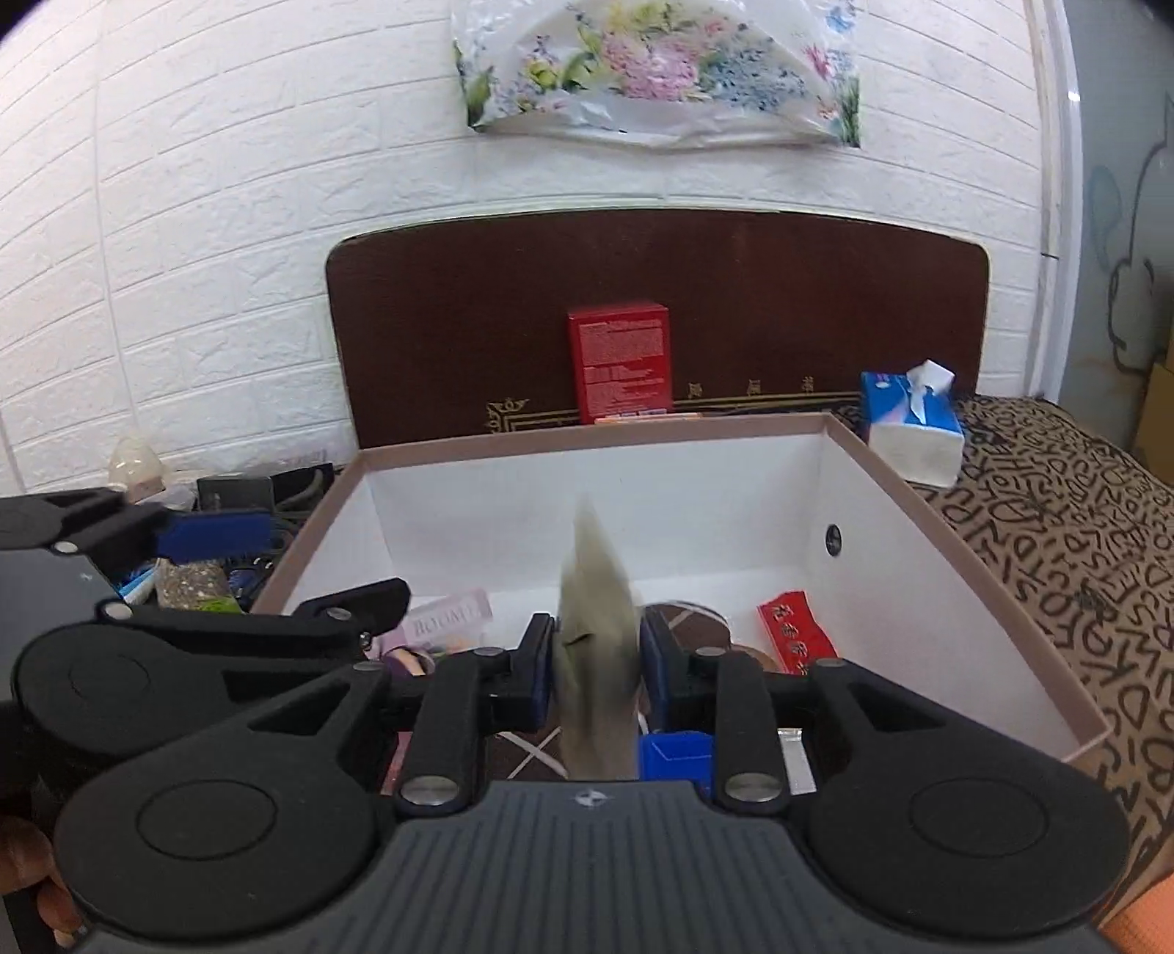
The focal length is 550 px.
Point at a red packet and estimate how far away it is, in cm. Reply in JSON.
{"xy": [797, 635], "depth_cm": 28.1}
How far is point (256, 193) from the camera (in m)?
0.415
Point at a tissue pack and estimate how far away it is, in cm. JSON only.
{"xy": [914, 426], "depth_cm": 40.6}
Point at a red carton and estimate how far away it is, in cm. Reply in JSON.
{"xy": [621, 360], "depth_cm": 51.3}
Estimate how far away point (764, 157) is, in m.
0.481
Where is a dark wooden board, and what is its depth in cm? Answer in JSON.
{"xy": [661, 294], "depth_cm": 52.5}
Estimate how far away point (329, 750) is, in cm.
6.0
